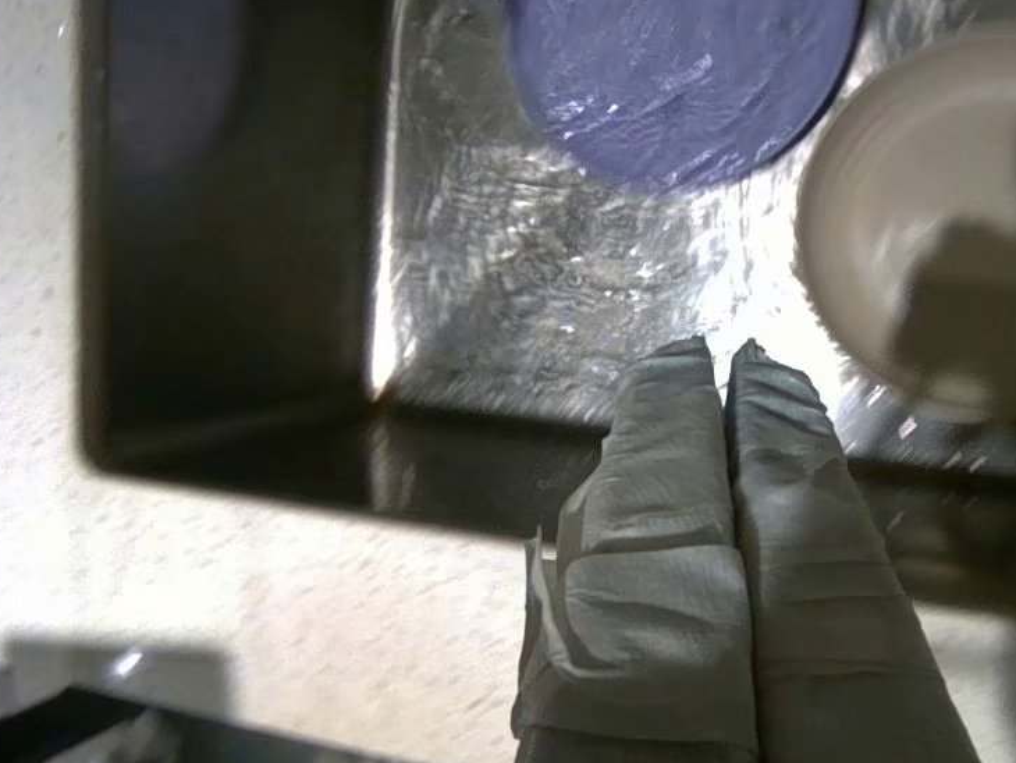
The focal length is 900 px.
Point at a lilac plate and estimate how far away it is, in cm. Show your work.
Position in the image: (688, 52)
Edge pixels: (507, 59), (851, 59)
Size in the image = 851 − 507 = 344 px
Real size ≈ 19.7 cm
Depth = focal length × real size ÷ size in the image = 900 × 19.7 ÷ 344 = 51.5 cm
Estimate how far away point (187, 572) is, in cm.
37.9
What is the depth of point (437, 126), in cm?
55.7
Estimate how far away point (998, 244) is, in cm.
47.5
